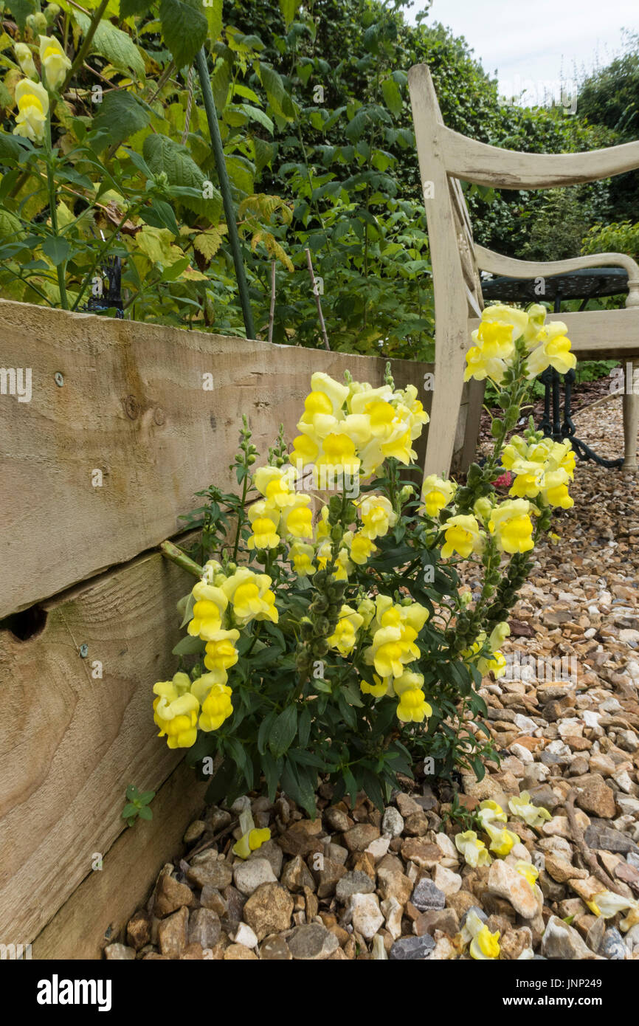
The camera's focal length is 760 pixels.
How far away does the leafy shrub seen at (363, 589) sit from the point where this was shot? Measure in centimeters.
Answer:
86.4 centimeters, roughly.
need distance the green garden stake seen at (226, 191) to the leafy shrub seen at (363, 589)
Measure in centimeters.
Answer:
Straight line: 59.2 centimeters.
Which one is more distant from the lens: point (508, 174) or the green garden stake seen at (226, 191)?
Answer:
Point (508, 174), it's more distant.
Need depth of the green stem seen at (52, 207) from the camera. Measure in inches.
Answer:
29.4 inches or so.
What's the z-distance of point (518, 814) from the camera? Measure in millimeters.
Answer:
Close to 947 millimeters.
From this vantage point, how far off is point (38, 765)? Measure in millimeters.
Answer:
About 639 millimeters.
